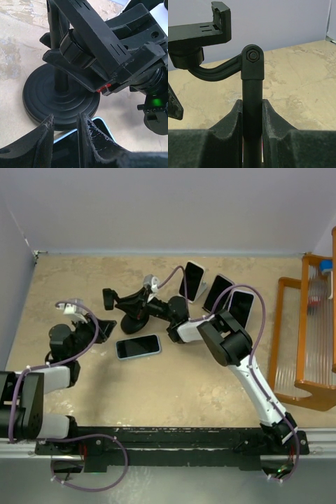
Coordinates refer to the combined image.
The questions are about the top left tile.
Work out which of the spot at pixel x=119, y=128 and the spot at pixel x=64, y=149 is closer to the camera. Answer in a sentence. Between the spot at pixel x=119, y=128 and the spot at pixel x=64, y=149, the one that comes first in depth is the spot at pixel x=64, y=149.
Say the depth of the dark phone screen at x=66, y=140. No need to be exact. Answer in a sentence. The range from the camera to the dark phone screen at x=66, y=140 is 25 cm.
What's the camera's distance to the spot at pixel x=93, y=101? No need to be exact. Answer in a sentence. Seen from the camera, the spot at pixel x=93, y=101 lies at a depth of 26 cm.
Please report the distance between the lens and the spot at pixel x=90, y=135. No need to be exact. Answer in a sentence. Looking through the camera, the spot at pixel x=90, y=135 is about 10 cm away.
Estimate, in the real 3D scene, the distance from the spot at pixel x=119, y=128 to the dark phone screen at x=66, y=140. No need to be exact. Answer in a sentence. The 3D distance between the spot at pixel x=119, y=128 and the dark phone screen at x=66, y=140 comes to 13 cm.
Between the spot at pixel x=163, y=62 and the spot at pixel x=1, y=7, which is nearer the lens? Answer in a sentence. Weighing the spot at pixel x=1, y=7 against the spot at pixel x=163, y=62 for camera distance, the nearer is the spot at pixel x=163, y=62.
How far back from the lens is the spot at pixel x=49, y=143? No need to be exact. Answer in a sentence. From the lens, the spot at pixel x=49, y=143 is about 11 cm away.
